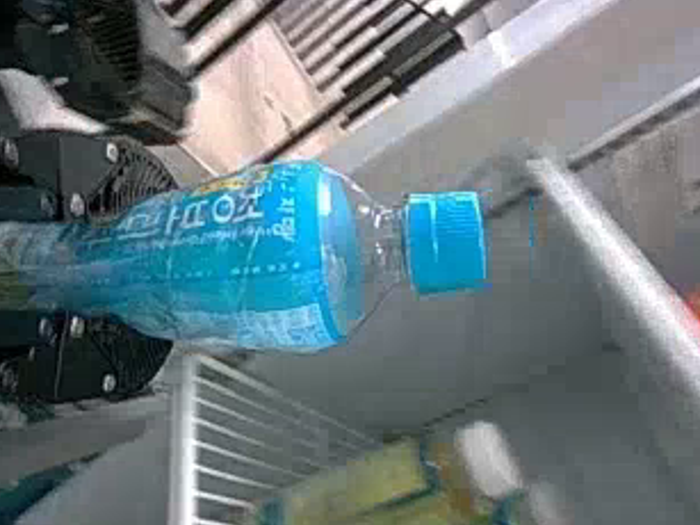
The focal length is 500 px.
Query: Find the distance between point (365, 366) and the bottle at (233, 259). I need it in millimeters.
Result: Approx. 366 mm
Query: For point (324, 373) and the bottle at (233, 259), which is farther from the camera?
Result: Point (324, 373)
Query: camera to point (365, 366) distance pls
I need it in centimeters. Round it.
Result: Approx. 46 cm
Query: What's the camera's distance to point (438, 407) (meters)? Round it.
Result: Approx. 0.56 m
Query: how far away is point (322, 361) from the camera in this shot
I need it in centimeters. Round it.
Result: Approx. 44 cm
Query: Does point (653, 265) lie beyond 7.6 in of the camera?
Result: Yes
